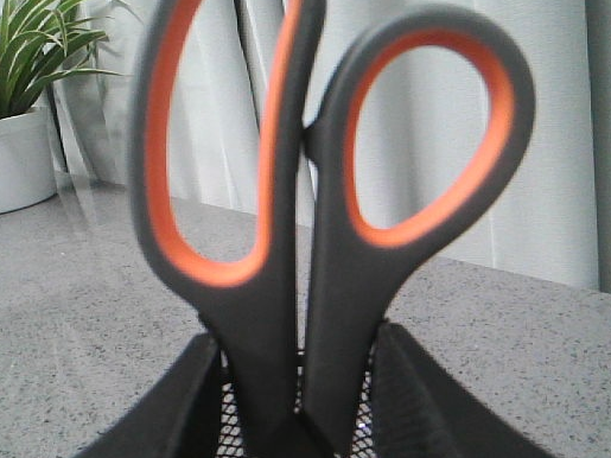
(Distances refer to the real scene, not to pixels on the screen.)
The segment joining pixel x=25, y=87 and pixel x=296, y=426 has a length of 0.840m.
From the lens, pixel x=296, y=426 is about 0.111m away.
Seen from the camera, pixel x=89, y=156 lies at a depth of 0.968m.
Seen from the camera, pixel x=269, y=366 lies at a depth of 0.105m.
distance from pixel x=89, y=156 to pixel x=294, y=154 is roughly 0.950m
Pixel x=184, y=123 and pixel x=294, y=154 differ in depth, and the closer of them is pixel x=294, y=154.
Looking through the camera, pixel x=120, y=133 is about 0.847m away.
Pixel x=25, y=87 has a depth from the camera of 0.815m.
